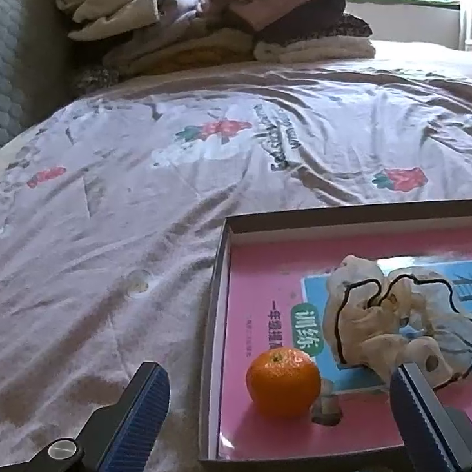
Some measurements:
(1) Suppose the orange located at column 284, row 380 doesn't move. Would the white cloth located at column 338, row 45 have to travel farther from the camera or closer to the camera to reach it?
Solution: closer
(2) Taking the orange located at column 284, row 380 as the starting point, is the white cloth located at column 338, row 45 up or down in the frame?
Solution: up
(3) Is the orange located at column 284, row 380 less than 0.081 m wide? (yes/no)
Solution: yes
